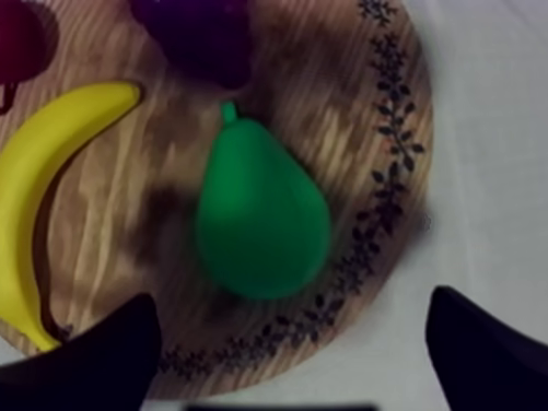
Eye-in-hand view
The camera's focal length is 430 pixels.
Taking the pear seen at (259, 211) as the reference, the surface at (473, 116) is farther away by 6.0 cm.
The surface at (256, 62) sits 21.6 cm from the camera.
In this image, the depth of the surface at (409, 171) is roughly 22.1 cm.
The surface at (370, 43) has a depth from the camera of 21.5 cm.
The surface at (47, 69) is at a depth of 20.4 cm.
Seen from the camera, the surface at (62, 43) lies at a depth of 20.3 cm.
